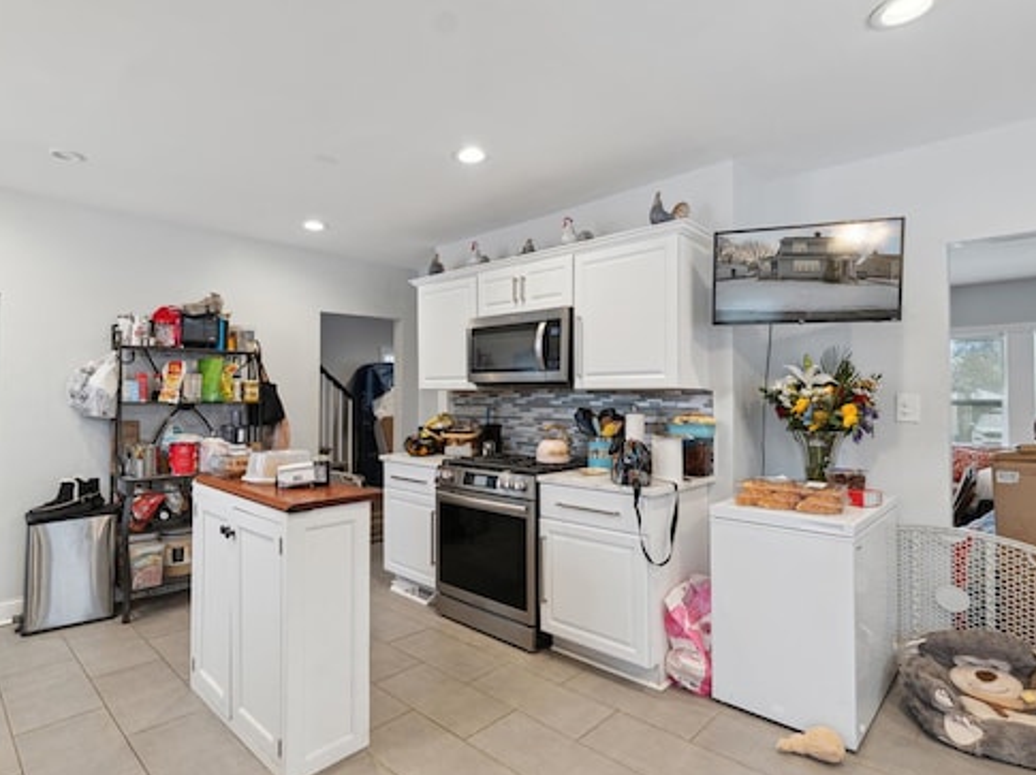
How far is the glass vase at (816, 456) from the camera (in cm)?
263.5
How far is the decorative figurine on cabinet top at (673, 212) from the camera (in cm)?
292.6
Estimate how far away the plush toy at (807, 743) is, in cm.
209.2
